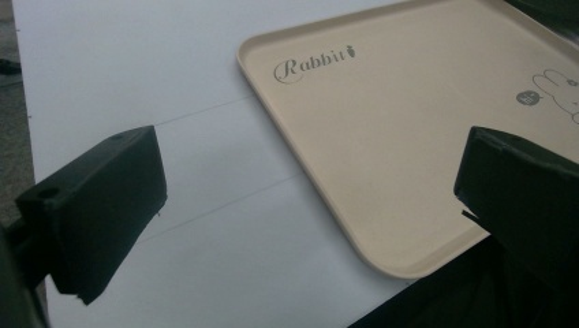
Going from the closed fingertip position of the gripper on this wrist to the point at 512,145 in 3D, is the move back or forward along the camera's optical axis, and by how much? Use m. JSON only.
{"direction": "back", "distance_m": 0.039}

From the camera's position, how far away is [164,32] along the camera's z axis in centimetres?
31.4

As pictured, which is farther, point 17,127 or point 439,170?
point 17,127

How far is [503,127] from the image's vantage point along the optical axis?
283 mm

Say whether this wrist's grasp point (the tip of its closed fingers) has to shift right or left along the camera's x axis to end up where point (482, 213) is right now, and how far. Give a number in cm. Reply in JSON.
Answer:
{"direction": "right", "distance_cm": 4.5}

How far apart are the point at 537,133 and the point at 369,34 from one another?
199 millimetres

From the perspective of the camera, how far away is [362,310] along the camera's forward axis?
18.6 centimetres

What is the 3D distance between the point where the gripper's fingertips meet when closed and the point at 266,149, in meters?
0.141

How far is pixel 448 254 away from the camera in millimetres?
205

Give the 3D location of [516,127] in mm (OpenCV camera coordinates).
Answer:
(220, -35, 284)

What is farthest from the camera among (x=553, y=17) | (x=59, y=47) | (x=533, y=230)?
(x=553, y=17)

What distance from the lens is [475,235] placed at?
0.709 ft

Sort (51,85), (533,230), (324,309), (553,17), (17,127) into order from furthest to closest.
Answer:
1. (17,127)
2. (553,17)
3. (51,85)
4. (324,309)
5. (533,230)

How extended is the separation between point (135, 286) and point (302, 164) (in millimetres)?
139

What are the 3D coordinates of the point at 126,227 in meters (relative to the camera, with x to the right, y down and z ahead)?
(-0.039, 0.015, 0.071)

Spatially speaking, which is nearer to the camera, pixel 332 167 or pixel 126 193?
pixel 126 193

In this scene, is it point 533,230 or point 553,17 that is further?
point 553,17

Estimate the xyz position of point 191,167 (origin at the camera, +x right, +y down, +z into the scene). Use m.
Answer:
(-0.076, 0.002, 0.230)

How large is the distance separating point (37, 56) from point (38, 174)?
0.449 feet

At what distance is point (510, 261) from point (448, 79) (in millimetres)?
190

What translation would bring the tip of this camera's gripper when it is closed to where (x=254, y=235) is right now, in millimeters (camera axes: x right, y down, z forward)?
(-29, 54, 98)

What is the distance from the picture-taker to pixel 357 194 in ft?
0.750

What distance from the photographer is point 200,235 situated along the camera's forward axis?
0.664 ft

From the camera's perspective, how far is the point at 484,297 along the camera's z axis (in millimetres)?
196

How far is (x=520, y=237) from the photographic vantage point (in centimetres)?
6.6

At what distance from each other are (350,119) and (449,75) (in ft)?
0.453

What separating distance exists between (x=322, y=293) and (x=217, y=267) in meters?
0.070
